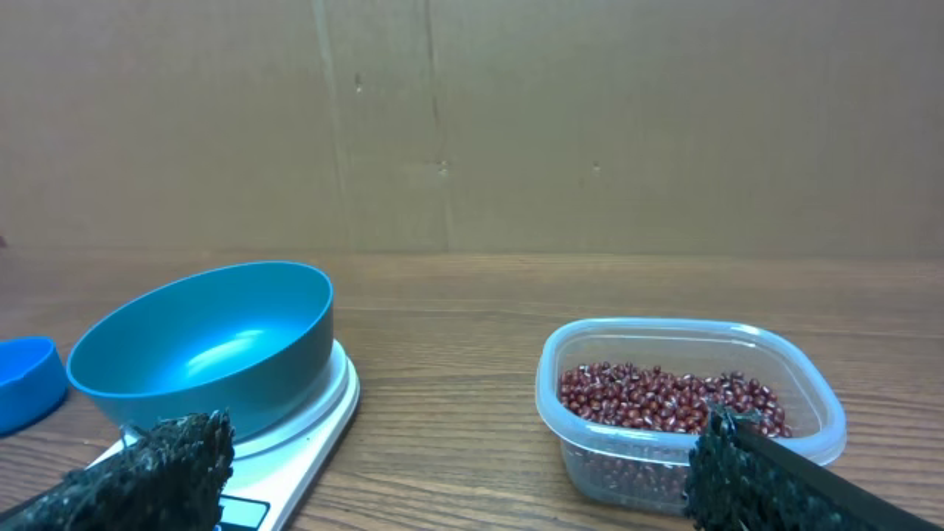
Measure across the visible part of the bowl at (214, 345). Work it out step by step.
Real size: about 15.9 cm
Edge pixels: (73, 350), (329, 350)
Size in the image = 329 - 73 = 256 px
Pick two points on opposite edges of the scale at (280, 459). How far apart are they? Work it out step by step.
Real size: about 4.5 cm
Edge pixels: (267, 428), (323, 466)
Size in the image = sqrt((323 - 267)^2 + (466 - 428)^2) = 68 px
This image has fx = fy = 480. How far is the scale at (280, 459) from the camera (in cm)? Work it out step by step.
Depth = focal length * real size / size in the image = 480 * 4.5 / 68 = 31.8 cm
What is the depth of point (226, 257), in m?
0.714
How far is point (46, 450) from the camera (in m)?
0.369
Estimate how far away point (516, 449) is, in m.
0.335
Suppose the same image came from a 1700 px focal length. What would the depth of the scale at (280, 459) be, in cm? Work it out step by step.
Depth = focal length * real size / size in the image = 1700 * 4.5 / 68 = 112.5 cm
